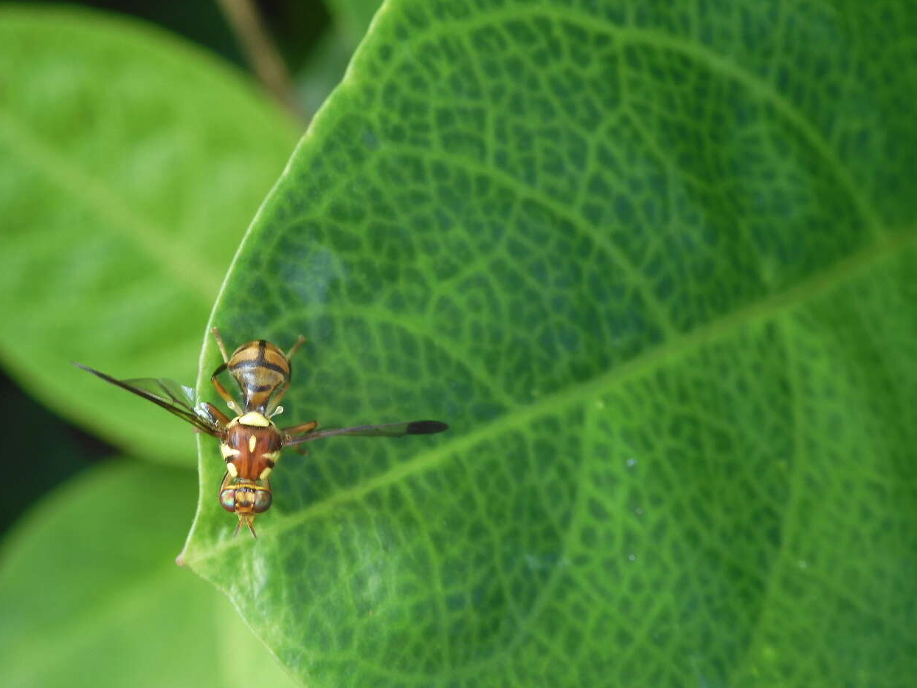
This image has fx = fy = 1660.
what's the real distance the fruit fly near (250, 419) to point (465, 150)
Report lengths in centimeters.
Straight line: 1.4 centimeters.

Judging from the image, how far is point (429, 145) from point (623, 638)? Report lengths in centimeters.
My estimate is 2.0 centimeters.

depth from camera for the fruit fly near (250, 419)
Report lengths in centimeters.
It's 6.6 centimeters away.

